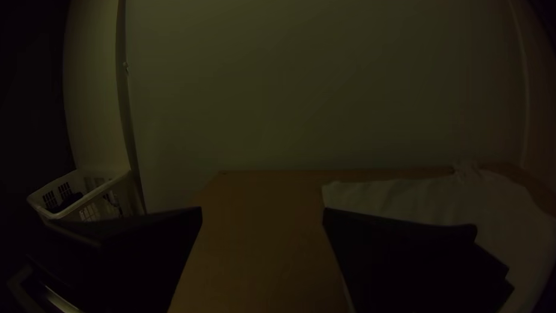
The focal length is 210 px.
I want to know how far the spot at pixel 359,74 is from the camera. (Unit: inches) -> approx. 20.1 in
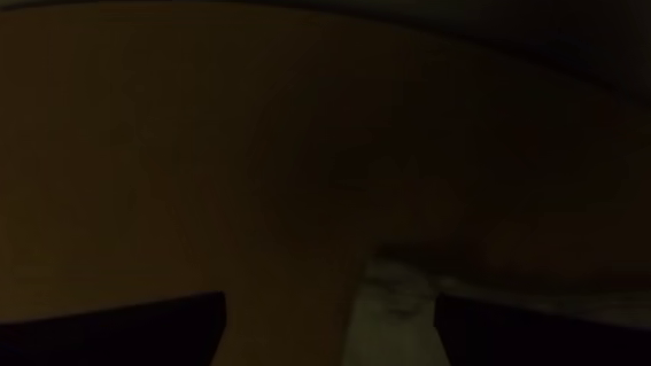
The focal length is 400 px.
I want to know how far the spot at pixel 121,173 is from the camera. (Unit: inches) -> approx. 6.4 in
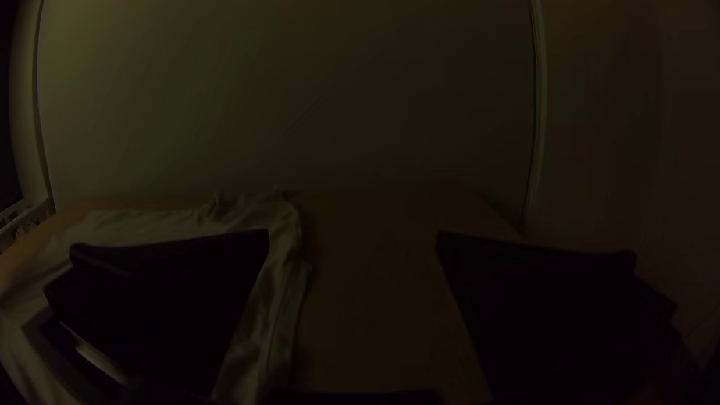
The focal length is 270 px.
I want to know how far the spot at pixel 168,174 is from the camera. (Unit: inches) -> approx. 22.2 in
